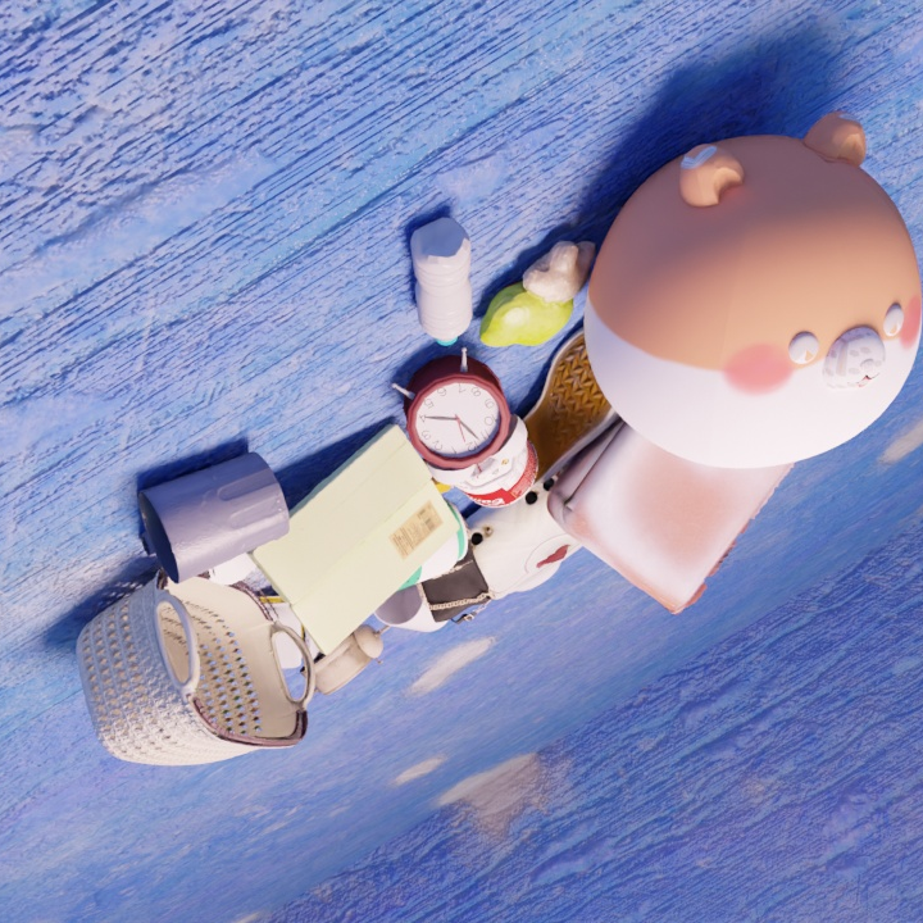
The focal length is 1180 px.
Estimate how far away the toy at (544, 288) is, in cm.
100.0
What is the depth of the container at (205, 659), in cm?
115.2
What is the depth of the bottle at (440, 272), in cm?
91.4
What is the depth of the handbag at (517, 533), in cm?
139.2
